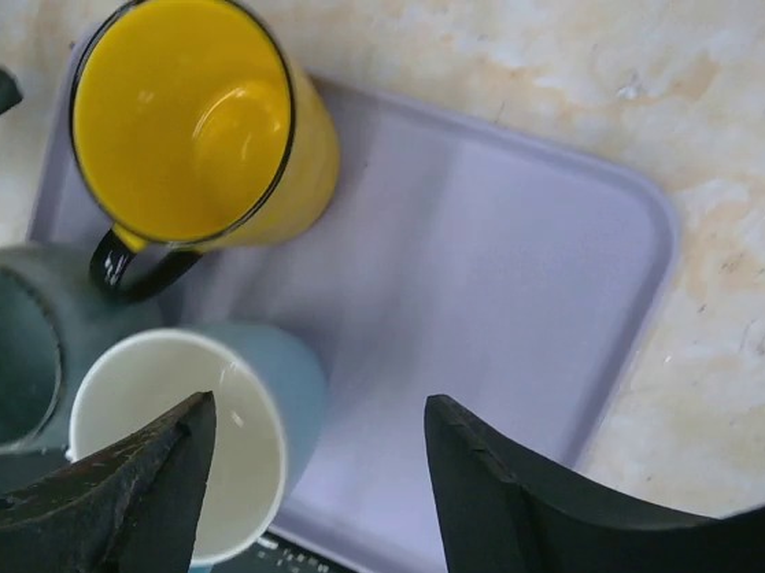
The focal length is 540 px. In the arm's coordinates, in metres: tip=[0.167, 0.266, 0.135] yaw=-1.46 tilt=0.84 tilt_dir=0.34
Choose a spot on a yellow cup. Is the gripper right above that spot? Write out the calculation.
Yellow cup: at (204, 140)
Going straight down, the gripper lands at: (383, 359)
Offset right in the image ≈ -0.088 m
Offset up in the image ≈ 0.108 m
Image right, in the arm's axes = (cos(yaw), sin(yaw)) = (cos(-1.46), sin(-1.46)) = (0.111, -0.994)
Image up, in the arm's axes = (-sin(yaw), cos(yaw)) = (0.994, 0.111)
Move = offset right × image right + offset up × image up = -0.088 × (0.111, -0.994) + 0.108 × (0.994, 0.111) = (0.098, 0.099) m
New position = tip + move = (0.167, 0.266) + (0.098, 0.099) = (0.265, 0.365) m
Distance to move = √(0.098² + 0.099²) = 0.139 m
Lined up (within 0.02 m)? 0.139 ≥ 0.02, so no
